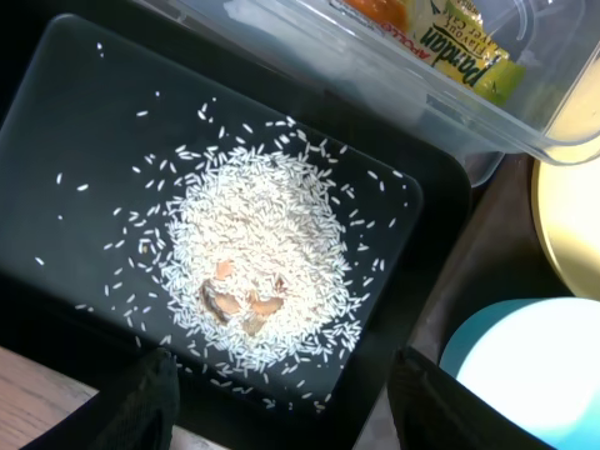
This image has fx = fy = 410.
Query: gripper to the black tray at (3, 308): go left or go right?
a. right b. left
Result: b. left
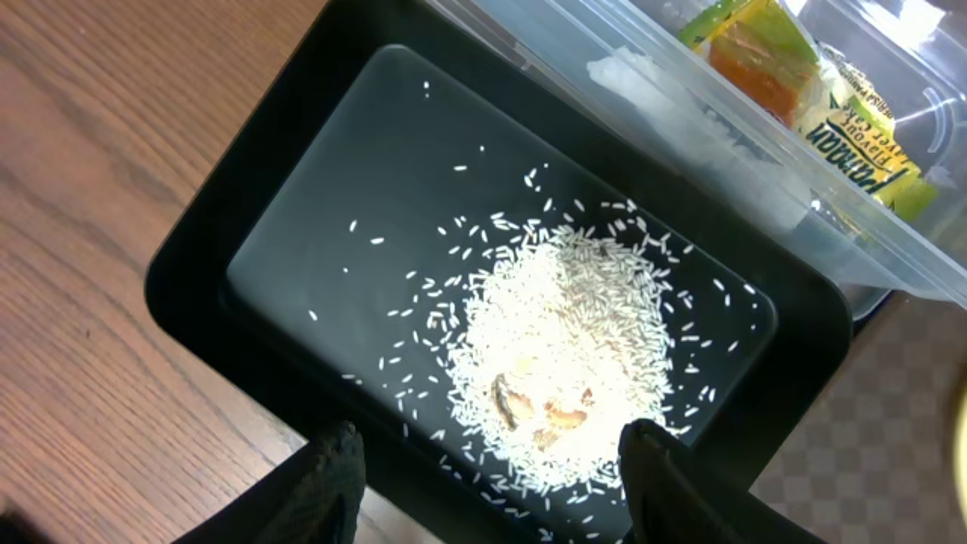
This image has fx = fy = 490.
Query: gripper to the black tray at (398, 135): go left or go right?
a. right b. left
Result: b. left
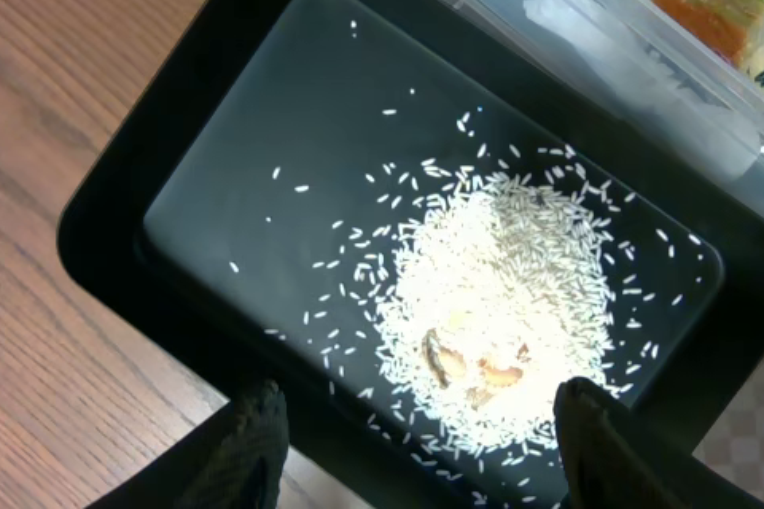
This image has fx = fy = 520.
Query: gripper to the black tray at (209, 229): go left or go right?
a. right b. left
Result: b. left
